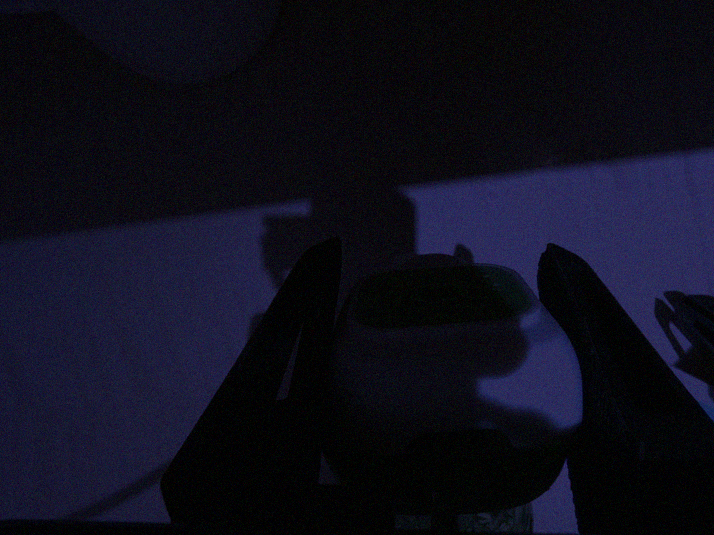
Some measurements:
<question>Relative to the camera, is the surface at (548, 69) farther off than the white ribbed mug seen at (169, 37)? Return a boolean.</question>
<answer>True</answer>
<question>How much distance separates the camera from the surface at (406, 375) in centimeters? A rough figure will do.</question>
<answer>8</answer>
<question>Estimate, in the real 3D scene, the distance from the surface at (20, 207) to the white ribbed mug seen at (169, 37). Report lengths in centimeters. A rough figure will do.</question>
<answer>11</answer>
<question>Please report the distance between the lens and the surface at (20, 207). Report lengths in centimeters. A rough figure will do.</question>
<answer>24</answer>
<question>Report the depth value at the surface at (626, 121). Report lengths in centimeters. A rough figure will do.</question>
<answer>23</answer>
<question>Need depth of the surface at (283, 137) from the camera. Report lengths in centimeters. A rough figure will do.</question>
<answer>24</answer>
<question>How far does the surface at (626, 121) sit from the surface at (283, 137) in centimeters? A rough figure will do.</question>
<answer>17</answer>
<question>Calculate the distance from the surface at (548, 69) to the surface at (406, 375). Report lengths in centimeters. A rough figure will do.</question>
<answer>21</answer>
